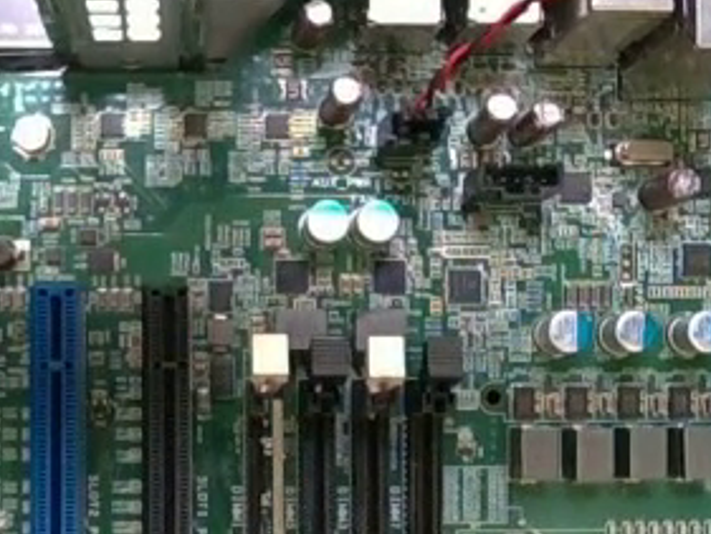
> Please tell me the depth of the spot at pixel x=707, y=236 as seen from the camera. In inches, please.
8.2 in, roughly.
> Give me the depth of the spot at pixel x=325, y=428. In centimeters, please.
It's about 18.9 cm away.
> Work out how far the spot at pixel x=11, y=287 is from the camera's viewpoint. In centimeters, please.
18.4 cm or so.
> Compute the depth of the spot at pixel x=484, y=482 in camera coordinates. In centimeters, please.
It's 19.4 cm away.
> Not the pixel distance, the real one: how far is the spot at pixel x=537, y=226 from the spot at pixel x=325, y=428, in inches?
Roughly 2.3 in.
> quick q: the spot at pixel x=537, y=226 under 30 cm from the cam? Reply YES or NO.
YES
